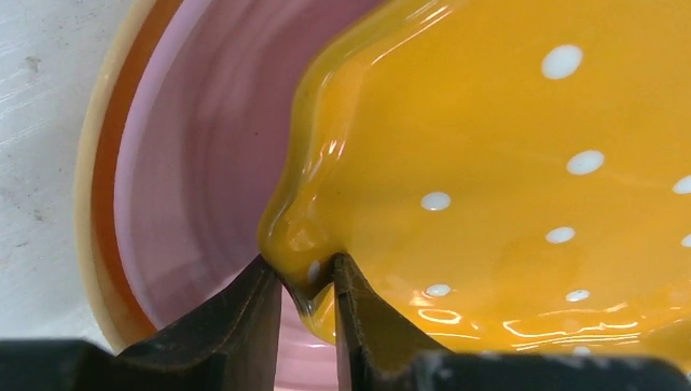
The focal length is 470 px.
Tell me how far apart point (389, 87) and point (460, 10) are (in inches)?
0.90

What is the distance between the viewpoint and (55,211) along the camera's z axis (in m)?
0.12

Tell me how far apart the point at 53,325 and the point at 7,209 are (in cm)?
4.2

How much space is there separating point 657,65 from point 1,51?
15.7cm

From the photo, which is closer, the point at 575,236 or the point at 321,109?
the point at 321,109

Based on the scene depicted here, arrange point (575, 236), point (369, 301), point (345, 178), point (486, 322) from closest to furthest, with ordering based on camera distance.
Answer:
1. point (369, 301)
2. point (345, 178)
3. point (575, 236)
4. point (486, 322)

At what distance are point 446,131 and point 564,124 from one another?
1.34 inches

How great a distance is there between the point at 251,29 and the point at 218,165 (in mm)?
37

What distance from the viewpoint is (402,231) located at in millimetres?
144

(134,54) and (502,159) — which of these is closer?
(134,54)

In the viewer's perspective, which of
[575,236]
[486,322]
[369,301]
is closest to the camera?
[369,301]

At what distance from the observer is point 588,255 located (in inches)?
6.65

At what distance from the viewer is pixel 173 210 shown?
0.416 feet

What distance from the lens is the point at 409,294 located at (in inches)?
6.43

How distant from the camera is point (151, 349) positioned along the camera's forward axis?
7.1cm

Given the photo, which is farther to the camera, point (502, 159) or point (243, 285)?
point (502, 159)

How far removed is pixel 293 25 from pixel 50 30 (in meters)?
0.05

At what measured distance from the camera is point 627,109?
0.433 ft

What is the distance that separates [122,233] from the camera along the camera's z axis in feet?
0.41

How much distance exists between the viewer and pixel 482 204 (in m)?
0.14

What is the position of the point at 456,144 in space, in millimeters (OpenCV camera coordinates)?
(30, -14, 127)

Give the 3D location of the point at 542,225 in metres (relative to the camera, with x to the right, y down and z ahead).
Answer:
(0.064, 0.010, 0.154)

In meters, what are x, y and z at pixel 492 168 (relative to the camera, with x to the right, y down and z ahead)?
(0.042, -0.008, 0.135)
